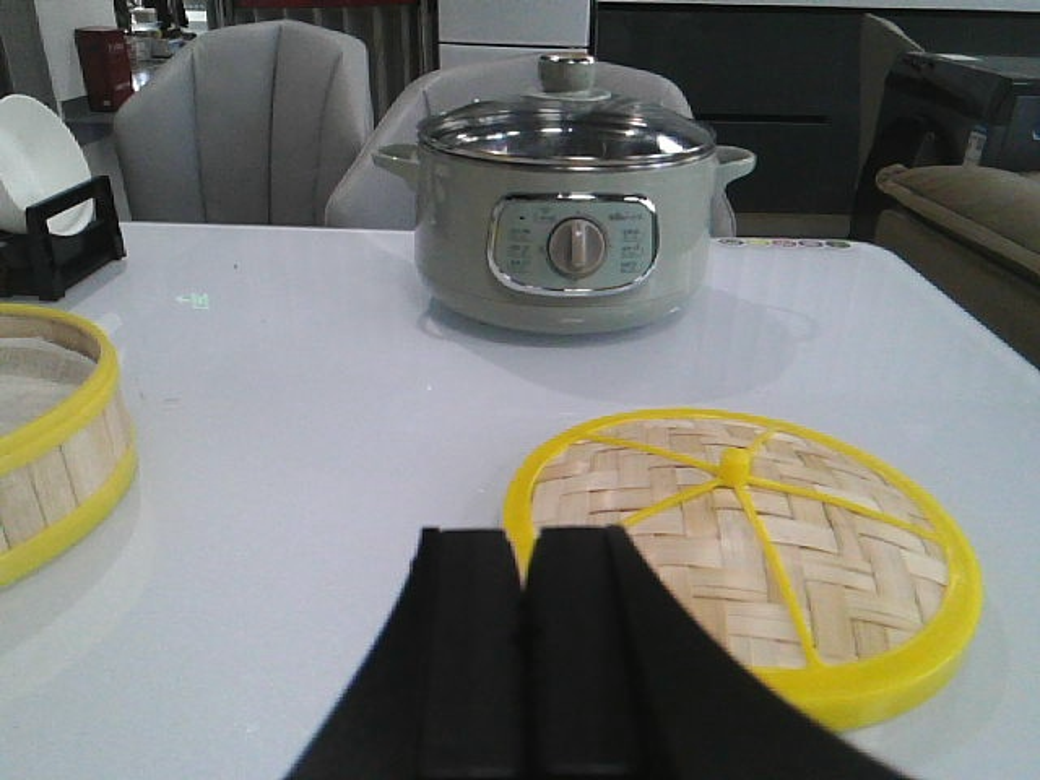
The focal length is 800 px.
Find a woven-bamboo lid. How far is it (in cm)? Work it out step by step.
Pixel: (740, 554)
Opposite edges: (557, 435), (965, 652)
Apparent size = √((965 − 557)² + (652 − 435)²) = 462 px
Actual size ≈ 21.9 cm
Distance from the camera = focal length × actual size / apparent size = 800 × 21.9 / 462 = 37.9 cm
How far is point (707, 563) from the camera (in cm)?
34.4
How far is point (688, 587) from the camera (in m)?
0.335
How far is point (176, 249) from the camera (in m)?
0.804
